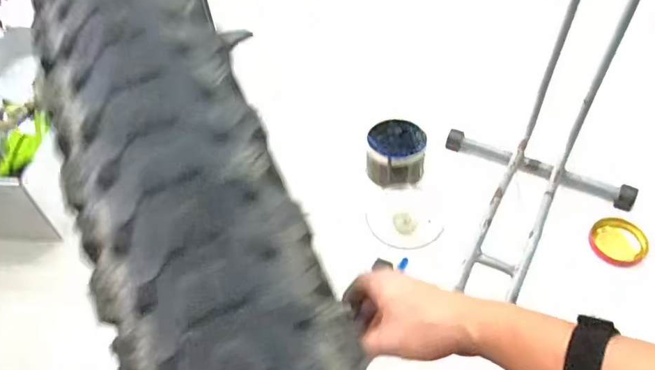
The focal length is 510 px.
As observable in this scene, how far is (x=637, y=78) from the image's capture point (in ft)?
4.918

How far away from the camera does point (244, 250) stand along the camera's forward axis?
0.125 m

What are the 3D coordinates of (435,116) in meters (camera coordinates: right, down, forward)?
(0.248, -0.155, 1.165)

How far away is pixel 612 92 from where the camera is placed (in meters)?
1.527

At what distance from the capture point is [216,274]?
0.398 feet

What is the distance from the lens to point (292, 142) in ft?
3.890

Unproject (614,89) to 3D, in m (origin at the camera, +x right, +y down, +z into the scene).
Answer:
(0.858, -0.287, 1.524)

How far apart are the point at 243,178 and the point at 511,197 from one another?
2.948 ft

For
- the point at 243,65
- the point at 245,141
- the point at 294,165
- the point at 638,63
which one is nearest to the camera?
the point at 245,141

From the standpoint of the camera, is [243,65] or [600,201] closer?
[600,201]

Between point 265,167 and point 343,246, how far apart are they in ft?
2.719

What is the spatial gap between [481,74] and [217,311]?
1113 mm

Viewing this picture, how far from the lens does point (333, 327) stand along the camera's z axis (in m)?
0.128

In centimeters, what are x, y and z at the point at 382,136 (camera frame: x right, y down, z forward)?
(12.0, -10.5, 110.6)

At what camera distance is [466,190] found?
1028 mm

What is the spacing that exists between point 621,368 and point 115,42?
31.1 cm

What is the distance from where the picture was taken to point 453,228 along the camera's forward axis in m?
0.960

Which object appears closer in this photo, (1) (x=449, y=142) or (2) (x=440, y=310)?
(2) (x=440, y=310)

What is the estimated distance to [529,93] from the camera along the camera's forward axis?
1.068 metres

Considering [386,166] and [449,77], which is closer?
[386,166]

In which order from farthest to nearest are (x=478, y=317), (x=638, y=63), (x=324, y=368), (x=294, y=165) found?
(x=638, y=63) > (x=294, y=165) > (x=478, y=317) > (x=324, y=368)

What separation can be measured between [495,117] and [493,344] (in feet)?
2.784

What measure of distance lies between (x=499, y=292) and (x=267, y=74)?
0.740m
